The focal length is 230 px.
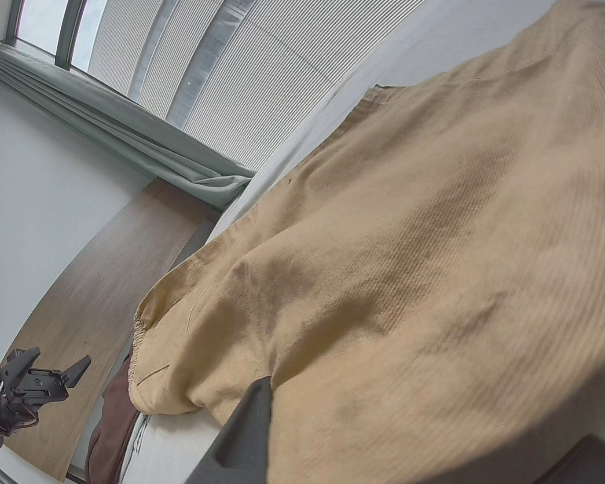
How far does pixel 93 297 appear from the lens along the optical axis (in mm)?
652

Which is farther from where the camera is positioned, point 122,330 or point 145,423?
point 122,330

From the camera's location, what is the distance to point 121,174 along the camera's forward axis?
1028 mm

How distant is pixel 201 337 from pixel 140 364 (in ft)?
0.859

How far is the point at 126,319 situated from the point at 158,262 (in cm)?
30.6

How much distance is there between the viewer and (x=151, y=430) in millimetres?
195

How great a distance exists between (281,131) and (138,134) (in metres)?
0.764

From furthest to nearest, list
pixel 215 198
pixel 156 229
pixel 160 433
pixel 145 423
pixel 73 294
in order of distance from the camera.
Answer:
pixel 215 198 → pixel 156 229 → pixel 73 294 → pixel 145 423 → pixel 160 433

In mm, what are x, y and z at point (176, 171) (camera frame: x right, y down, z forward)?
(-660, -389, 1080)

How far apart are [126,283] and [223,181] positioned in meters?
0.684

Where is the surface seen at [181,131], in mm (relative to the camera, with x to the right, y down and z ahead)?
(-597, -572, 997)

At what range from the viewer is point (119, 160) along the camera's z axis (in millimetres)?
1058

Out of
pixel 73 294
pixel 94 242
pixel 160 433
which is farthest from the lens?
pixel 94 242

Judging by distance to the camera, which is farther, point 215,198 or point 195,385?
point 215,198

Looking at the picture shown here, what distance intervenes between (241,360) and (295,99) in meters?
1.097

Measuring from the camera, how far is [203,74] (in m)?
0.896

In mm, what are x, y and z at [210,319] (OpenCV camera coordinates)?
(-62, 52, 141)

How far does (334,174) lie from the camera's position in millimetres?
186

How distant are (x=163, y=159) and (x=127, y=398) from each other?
1138 mm

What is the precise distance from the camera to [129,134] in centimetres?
94.5

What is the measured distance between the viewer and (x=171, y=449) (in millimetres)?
129

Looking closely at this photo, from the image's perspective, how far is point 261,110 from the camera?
998mm

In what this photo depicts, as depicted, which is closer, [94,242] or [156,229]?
[94,242]
